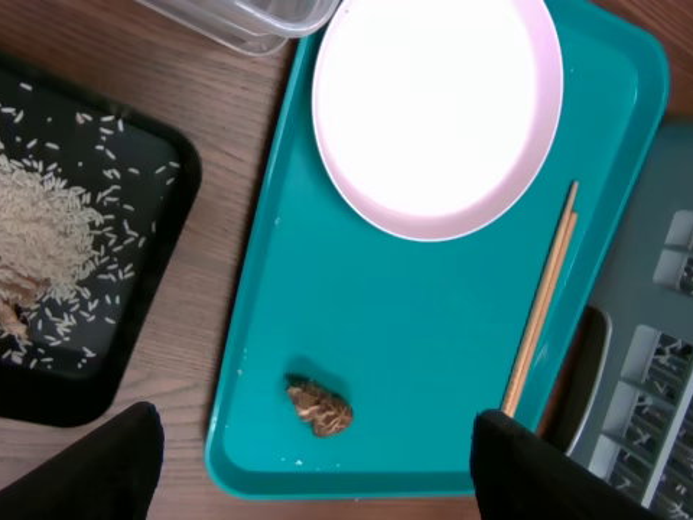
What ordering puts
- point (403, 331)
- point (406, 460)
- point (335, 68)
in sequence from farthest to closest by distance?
1. point (406, 460)
2. point (403, 331)
3. point (335, 68)

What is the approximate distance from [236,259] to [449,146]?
0.172 meters

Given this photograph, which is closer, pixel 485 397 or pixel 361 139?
pixel 361 139

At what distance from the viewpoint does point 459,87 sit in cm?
33.2

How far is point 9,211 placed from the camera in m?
0.251

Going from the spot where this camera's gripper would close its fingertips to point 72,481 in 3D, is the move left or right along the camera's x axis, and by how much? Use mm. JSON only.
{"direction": "left", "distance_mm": 30}

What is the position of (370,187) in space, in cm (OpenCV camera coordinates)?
(1.6, -5.0, 32.7)

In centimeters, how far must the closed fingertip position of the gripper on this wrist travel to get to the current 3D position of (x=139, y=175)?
23.0

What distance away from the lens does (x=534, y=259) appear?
40.9 cm

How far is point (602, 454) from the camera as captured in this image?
42.2 centimetres

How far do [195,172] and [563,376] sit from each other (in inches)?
15.29

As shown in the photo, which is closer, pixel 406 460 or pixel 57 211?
pixel 57 211

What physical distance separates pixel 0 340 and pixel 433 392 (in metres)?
0.323

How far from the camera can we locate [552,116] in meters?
0.353

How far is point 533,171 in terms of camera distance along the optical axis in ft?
1.184

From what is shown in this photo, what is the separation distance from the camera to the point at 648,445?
15.47 inches

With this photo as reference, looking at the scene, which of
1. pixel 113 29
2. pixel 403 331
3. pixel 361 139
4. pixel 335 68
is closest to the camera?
pixel 113 29

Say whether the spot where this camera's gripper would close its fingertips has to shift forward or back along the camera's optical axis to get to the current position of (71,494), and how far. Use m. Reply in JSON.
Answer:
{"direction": "back", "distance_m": 0.035}

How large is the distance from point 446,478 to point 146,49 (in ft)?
1.400

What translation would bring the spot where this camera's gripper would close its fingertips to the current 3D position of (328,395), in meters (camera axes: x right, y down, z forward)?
(-0.007, 0.068, 0.258)

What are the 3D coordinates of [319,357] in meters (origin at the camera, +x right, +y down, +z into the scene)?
(-0.021, 0.074, 0.358)

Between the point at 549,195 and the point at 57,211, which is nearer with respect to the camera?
the point at 57,211

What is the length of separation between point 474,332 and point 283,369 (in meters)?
0.167

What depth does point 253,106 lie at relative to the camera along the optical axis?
28.9cm

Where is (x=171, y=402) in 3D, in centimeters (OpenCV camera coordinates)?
(-12.4, 10.1, 32.4)

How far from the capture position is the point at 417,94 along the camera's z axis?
32.2 cm

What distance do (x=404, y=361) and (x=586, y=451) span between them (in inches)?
7.64
